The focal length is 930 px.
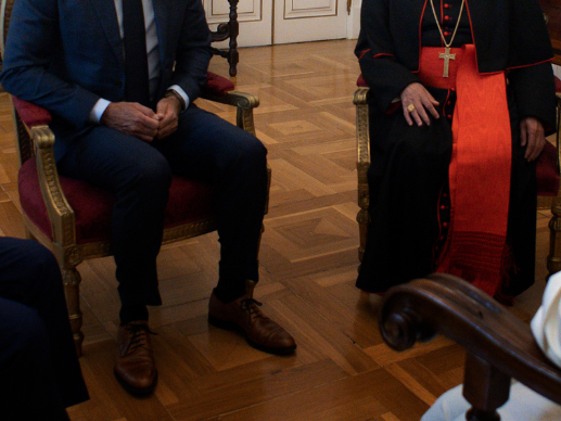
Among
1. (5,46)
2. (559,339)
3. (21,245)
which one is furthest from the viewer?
(5,46)

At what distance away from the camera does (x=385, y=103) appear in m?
3.09

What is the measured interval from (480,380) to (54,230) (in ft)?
5.28

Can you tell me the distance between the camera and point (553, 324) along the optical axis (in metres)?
1.25

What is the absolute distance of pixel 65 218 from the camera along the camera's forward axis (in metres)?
2.57

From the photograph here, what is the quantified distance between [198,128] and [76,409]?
883 mm

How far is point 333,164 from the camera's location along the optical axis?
4.46 meters

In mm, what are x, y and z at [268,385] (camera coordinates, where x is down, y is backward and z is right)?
(479, -2643, -31)

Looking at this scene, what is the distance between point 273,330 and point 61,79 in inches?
38.7

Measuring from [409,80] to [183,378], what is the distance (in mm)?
1216

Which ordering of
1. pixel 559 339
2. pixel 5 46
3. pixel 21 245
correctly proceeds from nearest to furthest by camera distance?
1. pixel 559 339
2. pixel 21 245
3. pixel 5 46

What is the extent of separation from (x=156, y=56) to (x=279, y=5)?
4.30 metres

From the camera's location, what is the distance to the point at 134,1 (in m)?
2.86

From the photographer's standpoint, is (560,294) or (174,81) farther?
(174,81)

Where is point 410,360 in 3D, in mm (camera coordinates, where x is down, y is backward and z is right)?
(438, -2795, 385)

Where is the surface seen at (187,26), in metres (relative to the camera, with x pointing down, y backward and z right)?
(-0.61, -3.06, -0.31)

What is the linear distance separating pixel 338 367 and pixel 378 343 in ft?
0.65

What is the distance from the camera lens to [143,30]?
2883 millimetres

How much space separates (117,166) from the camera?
263cm

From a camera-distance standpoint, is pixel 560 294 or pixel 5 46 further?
pixel 5 46

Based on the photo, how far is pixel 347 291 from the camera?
3214 mm

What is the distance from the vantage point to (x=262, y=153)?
2.80 meters

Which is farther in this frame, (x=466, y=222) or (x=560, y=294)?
(x=466, y=222)
